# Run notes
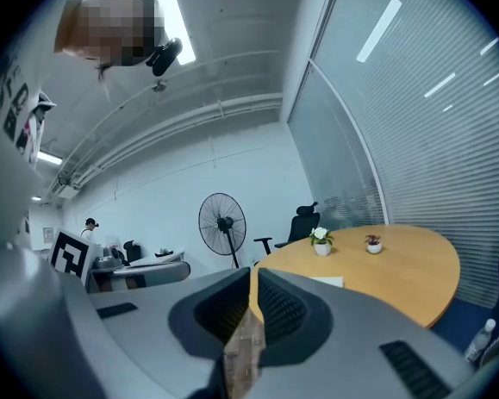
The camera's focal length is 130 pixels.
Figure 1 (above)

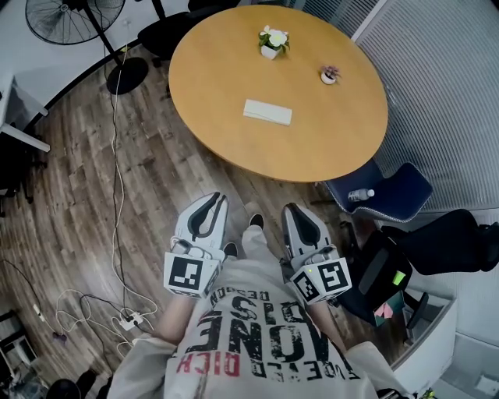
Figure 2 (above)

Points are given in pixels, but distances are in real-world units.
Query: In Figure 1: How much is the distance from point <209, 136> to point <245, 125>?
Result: About 2.3 ft, straight-line.
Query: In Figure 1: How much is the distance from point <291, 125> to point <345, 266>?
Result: Looks like 6.8 ft.
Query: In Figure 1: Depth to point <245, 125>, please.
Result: That's 7.5 ft.
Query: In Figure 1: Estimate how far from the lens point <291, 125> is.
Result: Looks like 6.1 ft.
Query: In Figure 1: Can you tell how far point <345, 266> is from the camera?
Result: The depth is 1.4 ft.
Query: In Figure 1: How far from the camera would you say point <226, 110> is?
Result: Its depth is about 6.2 ft.
